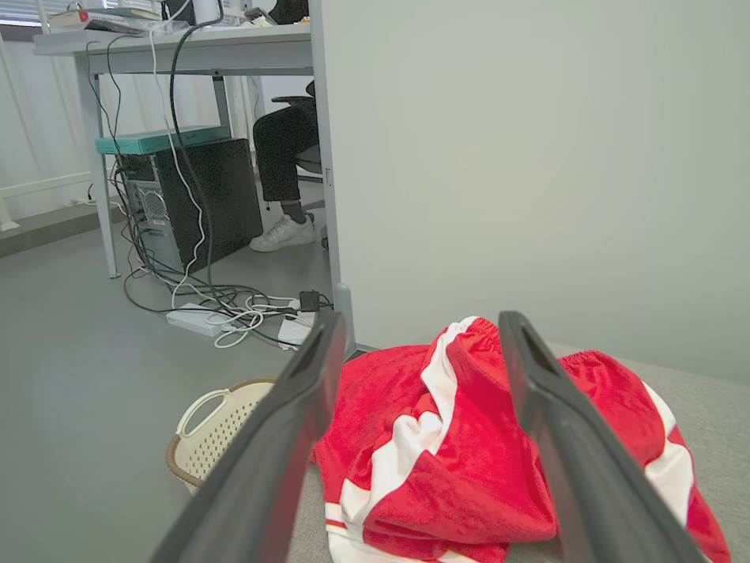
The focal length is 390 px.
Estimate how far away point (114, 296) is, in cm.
129.6
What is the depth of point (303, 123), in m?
1.63
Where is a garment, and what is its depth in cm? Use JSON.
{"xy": [424, 455], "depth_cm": 24.2}
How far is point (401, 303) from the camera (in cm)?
84.7
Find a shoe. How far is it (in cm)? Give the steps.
Position in the image: (291, 233)
Endpoints: (254, 238), (313, 225)
Size in the image = sqrt((313 - 254)**2 + (238 - 225)**2) = 60 px
Physical size ~ 26.4 cm
Depth = focal length * physical size / size in the image = 390 * 26.4 / 60 = 171.6 cm
